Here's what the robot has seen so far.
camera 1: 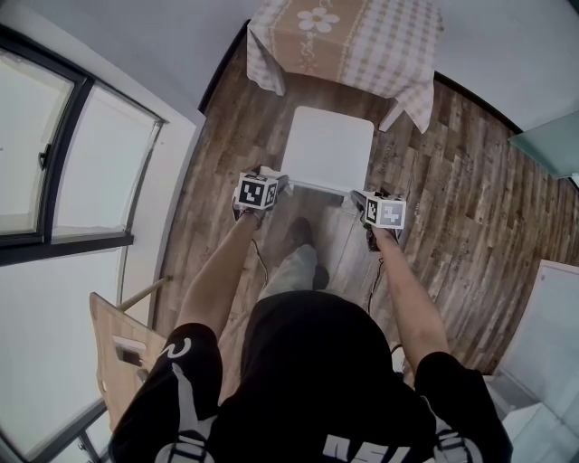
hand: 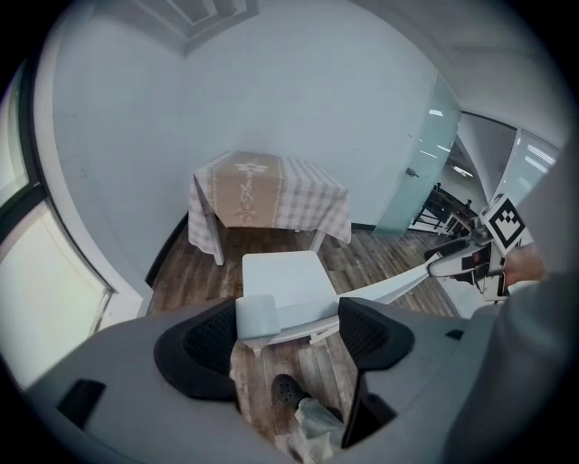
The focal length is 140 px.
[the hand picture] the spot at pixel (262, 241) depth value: 131cm
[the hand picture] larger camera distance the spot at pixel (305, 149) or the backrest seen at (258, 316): the spot at pixel (305, 149)
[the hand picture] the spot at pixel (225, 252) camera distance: 111cm
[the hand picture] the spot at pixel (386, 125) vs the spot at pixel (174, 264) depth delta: 14cm
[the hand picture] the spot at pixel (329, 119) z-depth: 97cm
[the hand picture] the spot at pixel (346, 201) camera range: 73cm
